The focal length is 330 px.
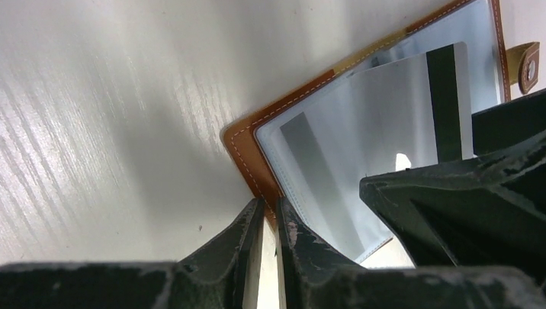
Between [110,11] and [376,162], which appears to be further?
[376,162]

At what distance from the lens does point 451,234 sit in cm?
10.7

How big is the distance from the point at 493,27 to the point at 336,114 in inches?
4.16

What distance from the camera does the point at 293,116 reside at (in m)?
0.142

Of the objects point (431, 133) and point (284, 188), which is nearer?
point (284, 188)

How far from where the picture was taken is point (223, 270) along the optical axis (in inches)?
2.79

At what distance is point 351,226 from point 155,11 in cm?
12.7

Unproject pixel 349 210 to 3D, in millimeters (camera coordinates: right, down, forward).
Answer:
(38, 28, 162)

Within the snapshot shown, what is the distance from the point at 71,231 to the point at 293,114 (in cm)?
9.7

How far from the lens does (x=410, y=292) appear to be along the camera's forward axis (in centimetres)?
3.2

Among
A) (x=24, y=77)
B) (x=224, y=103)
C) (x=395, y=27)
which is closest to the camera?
(x=24, y=77)

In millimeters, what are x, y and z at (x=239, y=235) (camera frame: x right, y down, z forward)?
(-10, 24, 97)

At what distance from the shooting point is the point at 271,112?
0.453 ft

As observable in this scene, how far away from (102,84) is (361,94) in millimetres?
106

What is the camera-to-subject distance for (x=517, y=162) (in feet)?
0.262

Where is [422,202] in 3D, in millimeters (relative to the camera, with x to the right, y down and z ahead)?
(52, 17, 114)

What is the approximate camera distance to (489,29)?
0.176 meters

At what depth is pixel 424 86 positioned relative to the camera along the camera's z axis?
16.2cm

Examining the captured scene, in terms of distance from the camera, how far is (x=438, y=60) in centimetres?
15.4

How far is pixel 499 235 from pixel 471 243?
0.012m

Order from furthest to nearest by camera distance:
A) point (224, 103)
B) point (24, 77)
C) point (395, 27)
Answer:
point (395, 27) → point (224, 103) → point (24, 77)

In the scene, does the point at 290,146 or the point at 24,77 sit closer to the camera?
the point at 24,77

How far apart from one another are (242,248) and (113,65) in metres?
0.076
